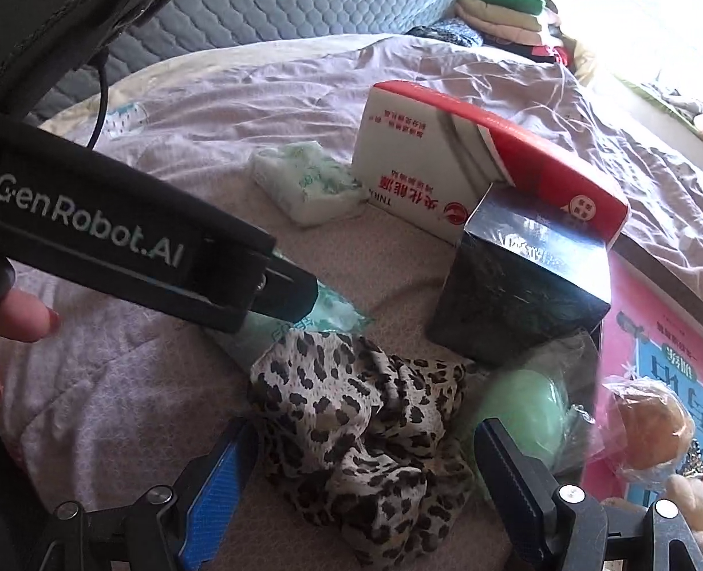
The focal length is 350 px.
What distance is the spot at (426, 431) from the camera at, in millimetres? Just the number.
111

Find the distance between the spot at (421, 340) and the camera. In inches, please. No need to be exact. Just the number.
7

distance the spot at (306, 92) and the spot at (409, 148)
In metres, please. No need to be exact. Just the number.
0.24

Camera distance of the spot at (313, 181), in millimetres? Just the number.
203

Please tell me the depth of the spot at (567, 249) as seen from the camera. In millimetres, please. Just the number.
143

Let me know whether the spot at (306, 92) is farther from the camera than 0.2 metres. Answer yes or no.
Yes.

